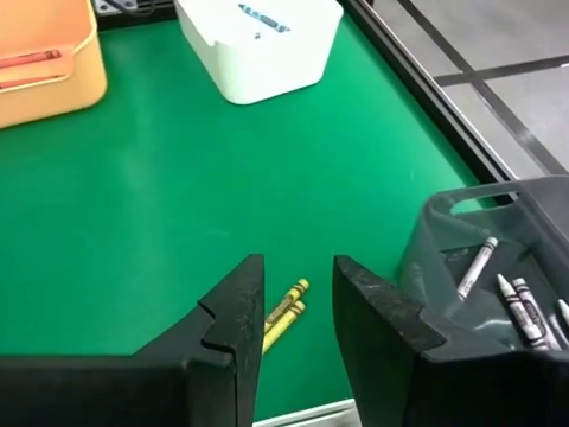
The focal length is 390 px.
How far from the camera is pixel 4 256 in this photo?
1.002 ft

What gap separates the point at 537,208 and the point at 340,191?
0.513 ft

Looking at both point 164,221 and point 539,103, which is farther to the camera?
point 539,103

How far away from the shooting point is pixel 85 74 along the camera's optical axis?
366mm

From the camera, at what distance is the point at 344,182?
37.3cm

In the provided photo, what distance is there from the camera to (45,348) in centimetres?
27.0

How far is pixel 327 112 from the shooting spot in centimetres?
42.5

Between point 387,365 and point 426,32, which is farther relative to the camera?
point 426,32

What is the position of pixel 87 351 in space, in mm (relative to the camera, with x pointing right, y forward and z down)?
(-143, 272, 100)

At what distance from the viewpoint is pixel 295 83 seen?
0.429 m

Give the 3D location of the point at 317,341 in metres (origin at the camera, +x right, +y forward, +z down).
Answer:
(0.024, 0.289, 0.095)

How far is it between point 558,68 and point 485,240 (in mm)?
2077

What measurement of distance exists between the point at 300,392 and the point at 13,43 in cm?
47.7

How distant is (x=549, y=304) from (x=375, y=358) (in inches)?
11.99

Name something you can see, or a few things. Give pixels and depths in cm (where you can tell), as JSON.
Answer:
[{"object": "dark grey tray", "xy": [487, 299], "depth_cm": 30.9}, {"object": "white tray", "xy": [261, 34]}]

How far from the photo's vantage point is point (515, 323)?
0.981 feet

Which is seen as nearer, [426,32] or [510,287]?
[510,287]

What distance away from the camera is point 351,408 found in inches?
7.85
